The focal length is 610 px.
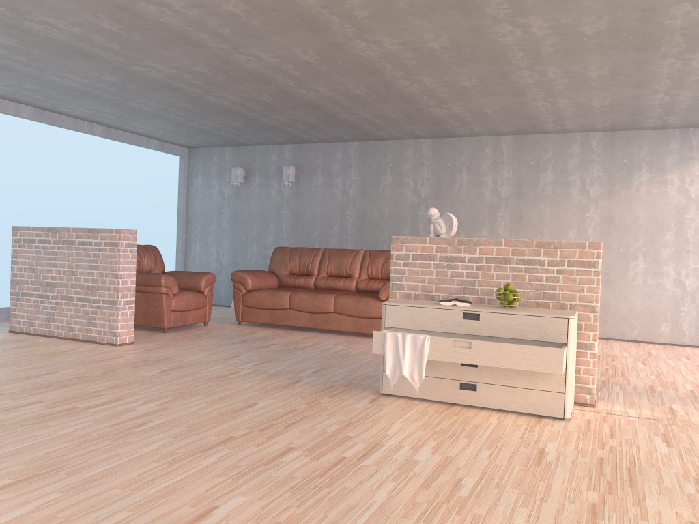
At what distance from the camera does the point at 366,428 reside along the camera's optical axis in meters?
3.20

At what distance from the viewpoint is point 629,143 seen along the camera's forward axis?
709 cm

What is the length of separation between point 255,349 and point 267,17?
2882mm

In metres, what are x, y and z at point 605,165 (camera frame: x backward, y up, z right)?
(-7.19, 1.15, 3.04)

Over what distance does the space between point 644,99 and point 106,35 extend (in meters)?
4.76

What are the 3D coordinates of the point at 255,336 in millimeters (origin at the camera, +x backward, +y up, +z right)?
(-6349, -784, -984)

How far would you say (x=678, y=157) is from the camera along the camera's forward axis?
22.6 ft

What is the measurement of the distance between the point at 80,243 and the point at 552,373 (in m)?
4.31

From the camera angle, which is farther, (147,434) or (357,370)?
(357,370)

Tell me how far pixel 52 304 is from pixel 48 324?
0.19 metres

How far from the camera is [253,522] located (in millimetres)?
2057

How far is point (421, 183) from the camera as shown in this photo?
810 centimetres

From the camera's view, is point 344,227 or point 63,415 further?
point 344,227

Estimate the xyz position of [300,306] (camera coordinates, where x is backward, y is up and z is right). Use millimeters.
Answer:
(-6834, -505, -551)

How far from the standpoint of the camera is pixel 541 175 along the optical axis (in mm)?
7478

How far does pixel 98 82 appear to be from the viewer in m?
5.86

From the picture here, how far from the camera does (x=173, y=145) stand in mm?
9301

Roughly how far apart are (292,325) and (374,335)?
3.27 m

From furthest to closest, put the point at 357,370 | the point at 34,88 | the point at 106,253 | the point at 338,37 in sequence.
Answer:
1. the point at 34,88
2. the point at 106,253
3. the point at 357,370
4. the point at 338,37

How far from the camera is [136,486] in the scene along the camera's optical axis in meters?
2.33

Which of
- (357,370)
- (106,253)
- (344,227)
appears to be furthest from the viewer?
(344,227)

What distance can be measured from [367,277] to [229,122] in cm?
257

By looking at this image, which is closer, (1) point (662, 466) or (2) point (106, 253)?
(1) point (662, 466)
